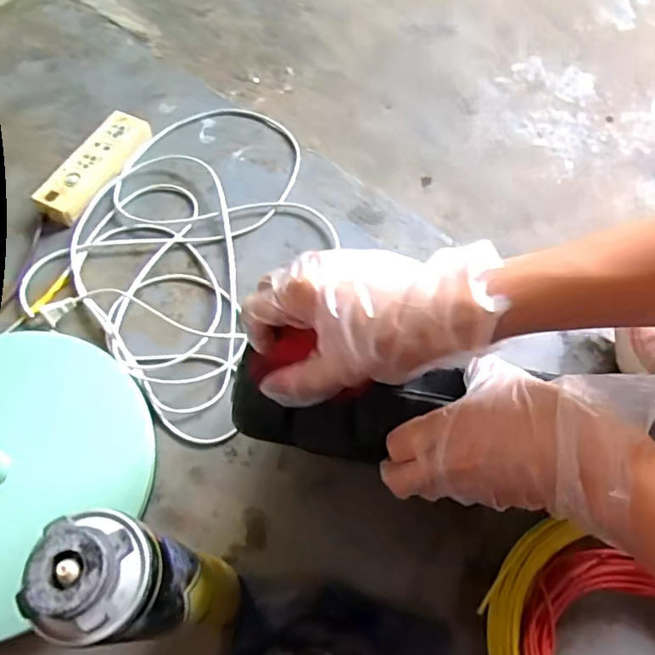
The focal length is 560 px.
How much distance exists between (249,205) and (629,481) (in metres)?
0.605

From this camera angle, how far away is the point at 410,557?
0.581 m

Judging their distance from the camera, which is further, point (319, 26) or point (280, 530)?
point (319, 26)

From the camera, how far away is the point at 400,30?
1023 millimetres

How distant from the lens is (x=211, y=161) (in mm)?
813

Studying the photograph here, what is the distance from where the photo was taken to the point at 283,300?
31.9 cm

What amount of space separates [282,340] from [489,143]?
689 millimetres

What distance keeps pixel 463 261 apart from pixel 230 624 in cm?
40.1

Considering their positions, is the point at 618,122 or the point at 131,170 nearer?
the point at 131,170

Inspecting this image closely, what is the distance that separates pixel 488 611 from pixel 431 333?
34.4 centimetres

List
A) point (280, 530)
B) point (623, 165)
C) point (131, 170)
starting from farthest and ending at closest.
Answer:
1. point (623, 165)
2. point (131, 170)
3. point (280, 530)

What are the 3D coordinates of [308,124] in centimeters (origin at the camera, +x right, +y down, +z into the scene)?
(-3.0, -32.4, 89.7)

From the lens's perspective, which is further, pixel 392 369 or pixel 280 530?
pixel 280 530

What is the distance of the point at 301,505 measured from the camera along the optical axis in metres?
0.612

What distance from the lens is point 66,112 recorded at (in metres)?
0.863

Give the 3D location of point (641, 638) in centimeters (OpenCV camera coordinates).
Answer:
(29.5, 29.3, 53.0)

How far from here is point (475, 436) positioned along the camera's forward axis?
331 millimetres

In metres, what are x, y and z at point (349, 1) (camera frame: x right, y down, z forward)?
(0.042, -0.609, 1.051)

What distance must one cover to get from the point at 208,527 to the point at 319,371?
34.1 cm

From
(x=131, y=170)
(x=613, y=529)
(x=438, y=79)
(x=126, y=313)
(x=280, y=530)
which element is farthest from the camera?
(x=438, y=79)

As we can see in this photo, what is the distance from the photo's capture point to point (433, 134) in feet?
2.958

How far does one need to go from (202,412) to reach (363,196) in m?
0.376

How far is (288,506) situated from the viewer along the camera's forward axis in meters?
0.607
